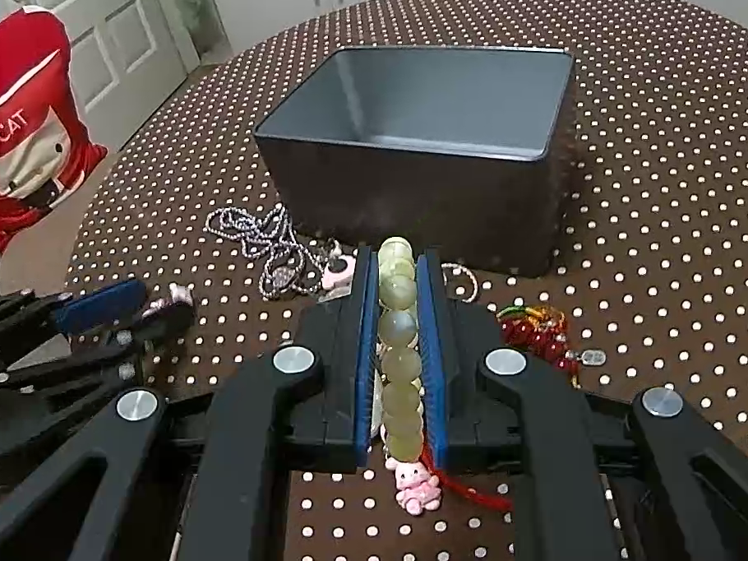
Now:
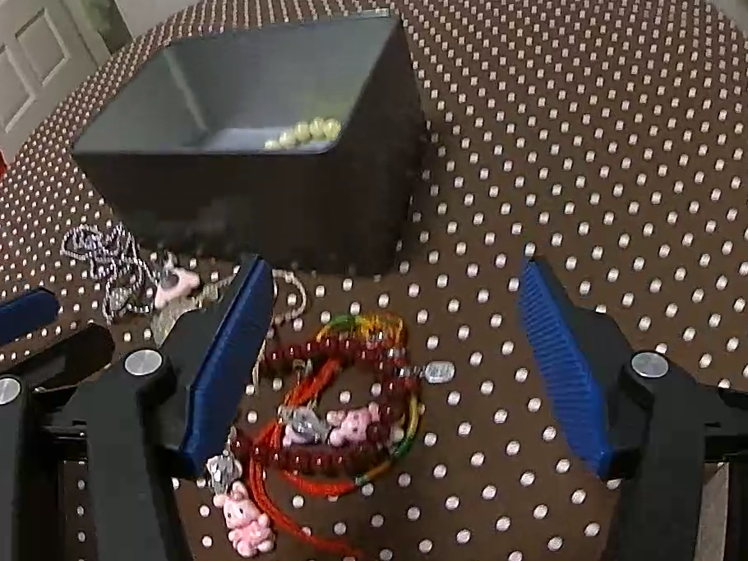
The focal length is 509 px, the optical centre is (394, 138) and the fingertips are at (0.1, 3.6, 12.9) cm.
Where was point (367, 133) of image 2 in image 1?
[557, 153]
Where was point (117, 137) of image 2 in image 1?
[297, 126]
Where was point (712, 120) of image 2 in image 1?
out of view
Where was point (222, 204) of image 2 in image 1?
[398, 199]
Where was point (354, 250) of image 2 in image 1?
[525, 252]
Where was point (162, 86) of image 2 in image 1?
[332, 86]
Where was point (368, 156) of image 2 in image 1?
[554, 172]
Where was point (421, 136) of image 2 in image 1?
[571, 161]
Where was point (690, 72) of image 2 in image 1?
out of view
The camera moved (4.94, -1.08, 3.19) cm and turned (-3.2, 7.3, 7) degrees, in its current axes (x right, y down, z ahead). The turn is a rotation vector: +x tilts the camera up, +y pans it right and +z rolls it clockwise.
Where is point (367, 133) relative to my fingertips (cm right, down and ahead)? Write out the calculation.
In image 1: (557, 153)
Lens distortion: small
Corrected for the turn = (557, 153) rotated by (3.2, -7.3, -7) degrees = (487, 109)
Disparity in x = 487 - 367 = 120 px
Pixels from centre = 487 - 394 = 93 px
Depth = (focal length * move right - pixels from centre * move ahead) / disparity = (509 * 4.94 - 93 * 3.19) / 120 = (2514.46 - 296.67) / 120 = 2217.79 / 120 = 18.5 cm
Right of the camera = (x - centre x) * depth / focal length = (367 - 394) * 18.5 / 509 = -1.0 cm
Down from the camera = (y - centre y) * depth / focal length = (133 - 138) * 18.5 / 509 = -0.2 cm
From the fingertips = (right, down, depth) - fingertips = (-1.0, -0.2, 18.5) - (0.1, 3.6, 12.9) = (-1.1, -3.8, 5.6) cm
Would the fingertips close on that exact spot? no
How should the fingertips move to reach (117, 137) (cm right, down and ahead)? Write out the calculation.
In image 1: (297, 126)
Lens distortion: too large to triangulate
Depth by eye: about 22.7 cm
Right of the camera: about -13.8 cm
Down from the camera: about -0.1 cm
From the fingertips = (right, down, depth) - fingertips = (-13.8, -0.1, 22.7) - (0.1, 3.6, 12.9) = (-13.9, -3.7, 9.8) cm
Would the fingertips close on that exact spot? no
